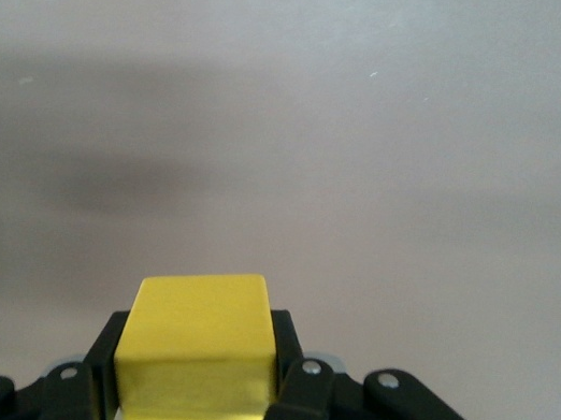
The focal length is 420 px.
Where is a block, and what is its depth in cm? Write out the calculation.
Position in the image: (196, 349)
Endpoints: (115, 353), (276, 353)
Size in pixels = 276 - 115 = 161 px
Actual size ≈ 5.1 cm
Depth = focal length × actual size / size in pixels = 420 × 5.1 / 161 = 13.3 cm
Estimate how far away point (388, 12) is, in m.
0.381
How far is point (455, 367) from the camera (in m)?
0.508
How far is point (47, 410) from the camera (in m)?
0.093
